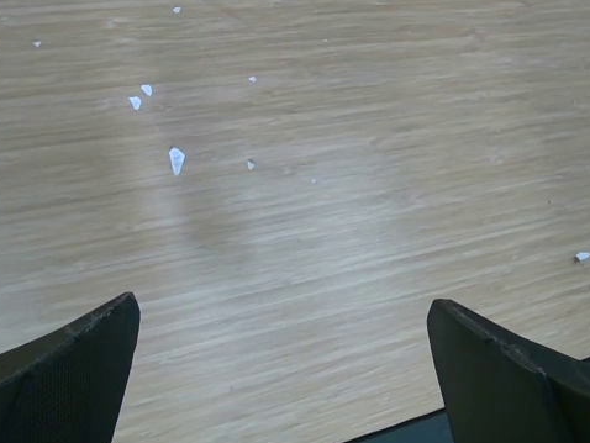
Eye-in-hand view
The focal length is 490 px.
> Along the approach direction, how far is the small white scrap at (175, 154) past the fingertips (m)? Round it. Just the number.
0.15
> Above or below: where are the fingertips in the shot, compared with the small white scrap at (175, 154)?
Below
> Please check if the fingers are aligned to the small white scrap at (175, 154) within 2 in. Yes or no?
No
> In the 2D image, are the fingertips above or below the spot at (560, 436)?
Above
